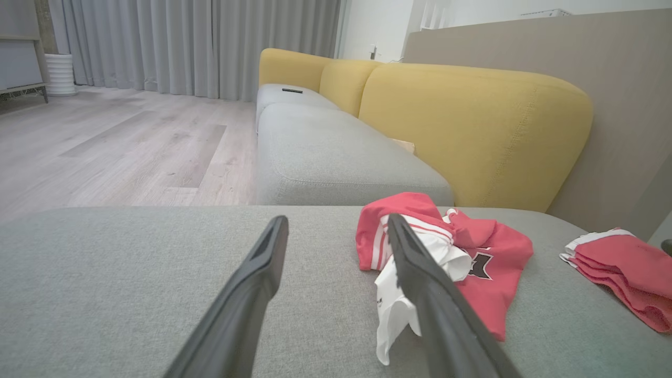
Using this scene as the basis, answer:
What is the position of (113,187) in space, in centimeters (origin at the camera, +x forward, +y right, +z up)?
(105.9, -94.3, 5.4)

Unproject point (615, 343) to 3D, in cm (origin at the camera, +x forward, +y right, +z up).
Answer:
(26.0, 30.6, -15.7)

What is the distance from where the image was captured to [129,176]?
3.809ft

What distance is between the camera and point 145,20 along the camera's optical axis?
273.2 centimetres

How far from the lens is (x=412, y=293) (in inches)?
3.17

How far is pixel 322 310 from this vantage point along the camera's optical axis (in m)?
0.242

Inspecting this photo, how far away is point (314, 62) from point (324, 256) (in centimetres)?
268.9

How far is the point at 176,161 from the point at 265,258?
156.8 centimetres

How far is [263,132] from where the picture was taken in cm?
106.0

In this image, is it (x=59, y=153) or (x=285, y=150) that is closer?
(x=285, y=150)

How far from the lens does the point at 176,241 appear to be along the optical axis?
0.998ft

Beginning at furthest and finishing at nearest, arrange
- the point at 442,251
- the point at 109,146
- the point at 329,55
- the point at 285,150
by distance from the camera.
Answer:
1. the point at 329,55
2. the point at 109,146
3. the point at 285,150
4. the point at 442,251

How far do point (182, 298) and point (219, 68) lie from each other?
11.927 feet

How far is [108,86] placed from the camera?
291.2 cm

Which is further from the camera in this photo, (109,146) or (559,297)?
(109,146)

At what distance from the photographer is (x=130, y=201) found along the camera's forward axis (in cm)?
99.3

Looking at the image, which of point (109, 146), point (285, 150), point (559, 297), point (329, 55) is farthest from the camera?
point (329, 55)

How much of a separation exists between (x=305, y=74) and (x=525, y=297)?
2751mm

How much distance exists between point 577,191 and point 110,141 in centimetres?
223.5

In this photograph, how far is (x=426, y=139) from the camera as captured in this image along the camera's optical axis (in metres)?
0.982

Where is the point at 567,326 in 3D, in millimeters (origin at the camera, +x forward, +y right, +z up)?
(271, 256, -140)

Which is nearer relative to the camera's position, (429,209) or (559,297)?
(429,209)

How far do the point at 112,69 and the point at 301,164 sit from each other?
362.6cm
